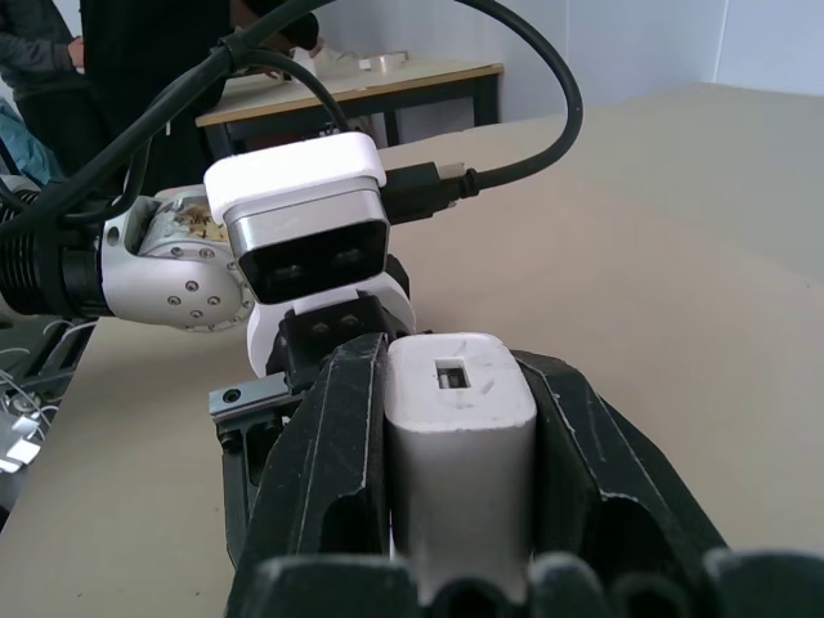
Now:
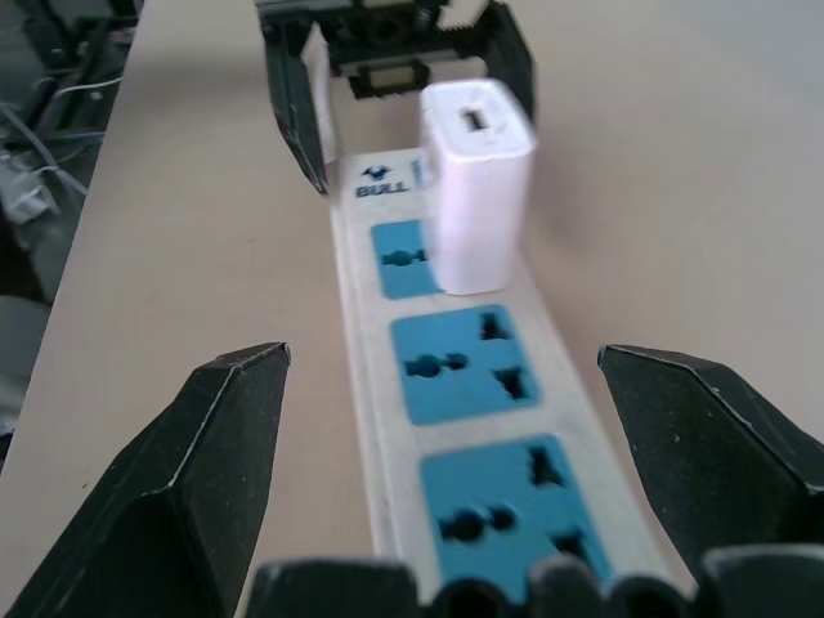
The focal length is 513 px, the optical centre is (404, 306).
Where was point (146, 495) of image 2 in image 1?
on the gripper
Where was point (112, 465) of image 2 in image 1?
on the gripper
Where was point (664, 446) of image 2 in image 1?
on the gripper
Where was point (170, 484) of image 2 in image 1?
on the gripper
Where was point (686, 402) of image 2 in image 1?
on the gripper
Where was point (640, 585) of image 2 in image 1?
on the gripper
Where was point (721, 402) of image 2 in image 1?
on the gripper
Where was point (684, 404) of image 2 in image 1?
on the gripper
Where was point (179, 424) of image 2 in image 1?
on the gripper
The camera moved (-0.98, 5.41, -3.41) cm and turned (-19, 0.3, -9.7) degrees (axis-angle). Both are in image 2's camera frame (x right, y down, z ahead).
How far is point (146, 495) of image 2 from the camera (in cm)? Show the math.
In image 1: it moves with the camera, so can't triangulate
Depth by eye ~ 5.7 cm
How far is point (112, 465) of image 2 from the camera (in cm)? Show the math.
In image 1: it moves with the camera, so can't triangulate
Depth by eye ~ 6.1 cm
